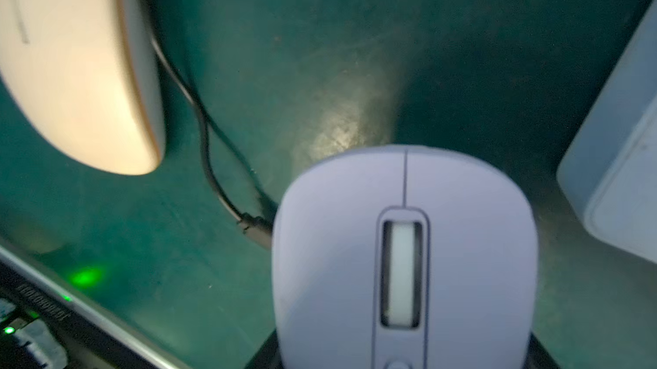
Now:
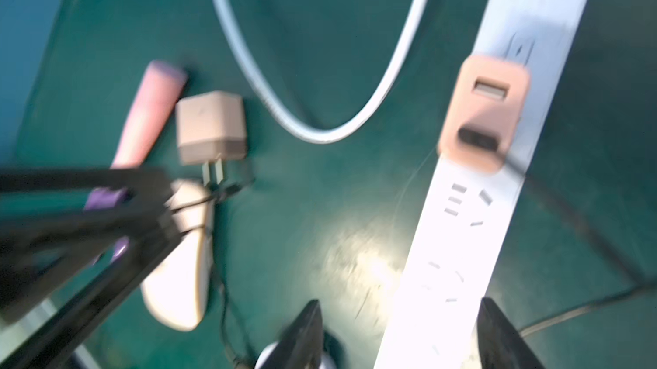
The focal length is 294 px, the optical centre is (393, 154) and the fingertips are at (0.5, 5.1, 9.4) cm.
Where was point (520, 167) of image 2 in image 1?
out of view
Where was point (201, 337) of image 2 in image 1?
[171, 190]
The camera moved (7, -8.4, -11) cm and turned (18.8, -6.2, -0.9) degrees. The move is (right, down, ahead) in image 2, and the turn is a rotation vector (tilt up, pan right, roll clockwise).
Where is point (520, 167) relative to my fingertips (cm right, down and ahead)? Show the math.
Match in image 1: out of view, so can't triangulate
Depth ~ 14.8 cm
Right of the camera = (x - centre x) * depth / focal length = (520 - 393) * 14.8 / 294 = 6.4 cm
Down from the camera = (y - centre y) * depth / focal length = (167 - 154) * 14.8 / 294 = 0.7 cm
From the fingertips = (right, down, depth) - fingertips = (6.4, 0.7, 14.8) - (0.5, 5.1, 9.4) = (5.9, -4.4, 5.4) cm
If I closed now, would that point be between the fingertips? no
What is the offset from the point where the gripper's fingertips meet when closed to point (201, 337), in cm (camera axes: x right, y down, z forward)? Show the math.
Match in image 1: (171, 190)
Lens distortion: small, but non-square pixels can throw off triangulation
Depth ~ 24.7 cm
Right of the camera ~ -16.1 cm
Down from the camera ~ 14.4 cm
From the fingertips = (right, down, depth) - fingertips = (-16.1, 14.4, 24.7) - (0.5, 5.1, 9.4) = (-16.6, 9.3, 15.3) cm
If I closed now, would that point be between the fingertips? no
